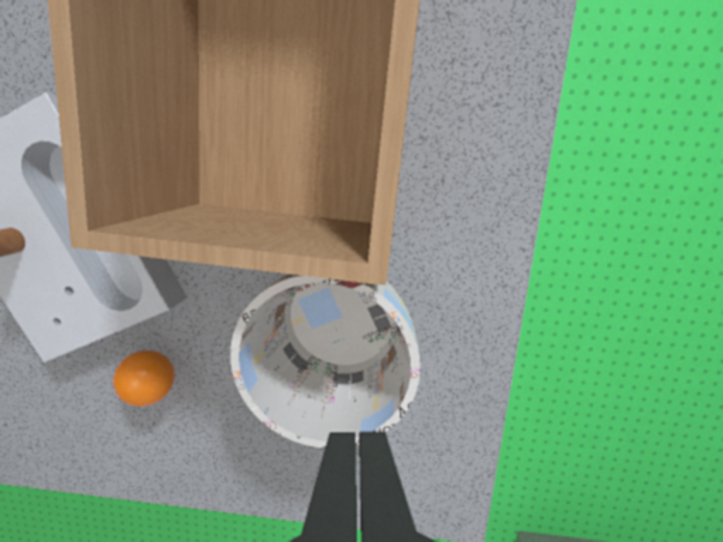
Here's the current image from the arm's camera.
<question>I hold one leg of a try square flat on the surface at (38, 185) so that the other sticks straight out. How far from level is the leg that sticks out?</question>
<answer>0 degrees</answer>
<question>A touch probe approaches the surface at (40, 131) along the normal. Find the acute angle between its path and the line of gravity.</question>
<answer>0 degrees</answer>
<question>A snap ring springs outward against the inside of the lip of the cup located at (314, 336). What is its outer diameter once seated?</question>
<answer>6.9 centimeters</answer>
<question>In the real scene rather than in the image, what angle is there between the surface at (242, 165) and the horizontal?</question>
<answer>0 degrees</answer>
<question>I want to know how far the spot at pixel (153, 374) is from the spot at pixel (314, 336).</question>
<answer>8.5 centimeters</answer>
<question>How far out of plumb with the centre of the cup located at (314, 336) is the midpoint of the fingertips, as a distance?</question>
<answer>2.0 centimeters</answer>
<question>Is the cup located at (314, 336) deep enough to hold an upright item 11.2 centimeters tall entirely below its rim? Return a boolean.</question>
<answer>False</answer>
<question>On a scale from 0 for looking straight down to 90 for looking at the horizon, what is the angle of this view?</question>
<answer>16 degrees</answer>
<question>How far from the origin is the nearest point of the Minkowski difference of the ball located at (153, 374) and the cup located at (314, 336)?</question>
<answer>6.4 centimeters</answer>
